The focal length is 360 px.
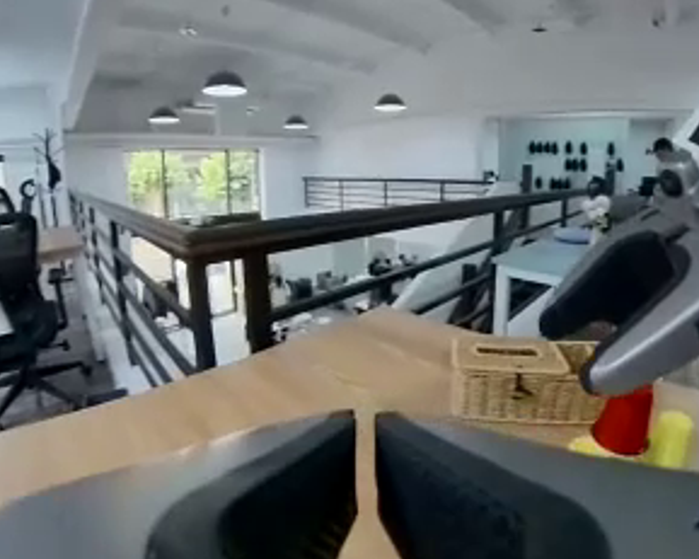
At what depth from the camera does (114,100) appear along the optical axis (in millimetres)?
5352

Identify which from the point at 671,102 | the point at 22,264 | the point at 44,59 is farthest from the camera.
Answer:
the point at 671,102

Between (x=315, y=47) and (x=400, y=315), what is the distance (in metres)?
6.331

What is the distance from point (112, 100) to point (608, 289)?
7415 mm

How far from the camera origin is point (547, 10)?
410.7cm

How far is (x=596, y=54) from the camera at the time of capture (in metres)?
4.219

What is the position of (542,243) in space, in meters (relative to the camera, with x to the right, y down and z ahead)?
(1.103, -0.189, 1.925)

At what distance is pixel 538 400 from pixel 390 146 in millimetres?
6690

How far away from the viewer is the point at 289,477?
0.078 meters

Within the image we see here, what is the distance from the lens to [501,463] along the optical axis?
0.241 feet

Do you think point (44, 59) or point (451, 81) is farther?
point (451, 81)

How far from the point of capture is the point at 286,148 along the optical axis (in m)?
6.690

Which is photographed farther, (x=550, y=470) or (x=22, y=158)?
(x=22, y=158)

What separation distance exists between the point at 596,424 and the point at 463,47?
22.334ft

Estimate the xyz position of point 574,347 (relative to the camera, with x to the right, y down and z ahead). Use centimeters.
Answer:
(41.1, 13.3, 60.9)

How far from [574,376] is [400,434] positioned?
53.4cm

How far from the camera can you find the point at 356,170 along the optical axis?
22.374 feet

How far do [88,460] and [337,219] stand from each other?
804 mm

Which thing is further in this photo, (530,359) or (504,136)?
(504,136)

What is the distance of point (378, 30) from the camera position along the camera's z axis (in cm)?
507.2

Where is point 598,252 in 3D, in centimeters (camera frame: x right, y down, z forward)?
(16.9, -1.5, 21.9)

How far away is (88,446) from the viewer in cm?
47.3

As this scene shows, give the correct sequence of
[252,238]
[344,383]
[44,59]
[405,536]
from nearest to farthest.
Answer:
[405,536] → [344,383] → [252,238] → [44,59]
